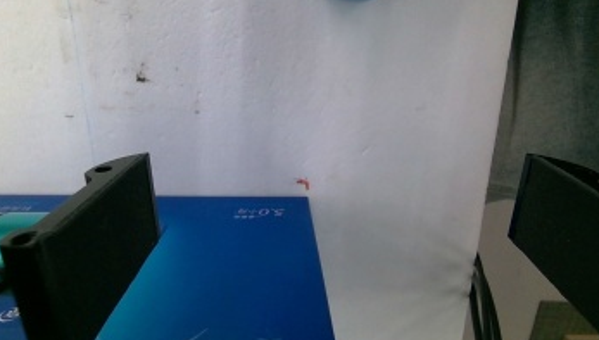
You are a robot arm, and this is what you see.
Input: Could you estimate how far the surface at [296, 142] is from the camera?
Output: about 10.8 in
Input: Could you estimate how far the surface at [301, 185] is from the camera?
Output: about 11.2 in
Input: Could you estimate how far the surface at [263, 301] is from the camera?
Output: about 6.8 in
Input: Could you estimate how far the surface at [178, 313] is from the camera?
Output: about 6.5 in
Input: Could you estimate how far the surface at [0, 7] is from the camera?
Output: about 9.2 in
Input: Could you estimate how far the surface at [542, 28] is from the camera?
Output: about 13.4 in
